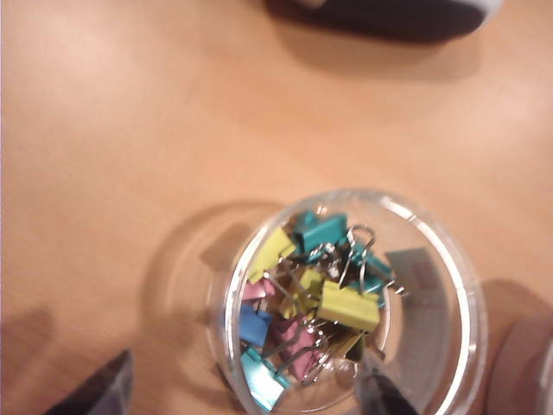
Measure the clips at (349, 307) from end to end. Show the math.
True span ≈ 2.7 cm
Edge pixels: (320, 299), (379, 316)
Span in the image = √((379 − 320)² + (316 − 299)²) = 61 px
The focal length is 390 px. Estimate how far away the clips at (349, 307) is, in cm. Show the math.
Depth = focal length × true span / span in the image = 390 × 2.7 / 61 = 17.3 cm
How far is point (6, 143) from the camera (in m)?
0.175
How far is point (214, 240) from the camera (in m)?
0.193
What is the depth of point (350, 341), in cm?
17.8
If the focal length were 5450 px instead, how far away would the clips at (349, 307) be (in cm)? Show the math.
Depth = focal length × true span / span in the image = 5450 × 2.7 / 61 = 241.2 cm
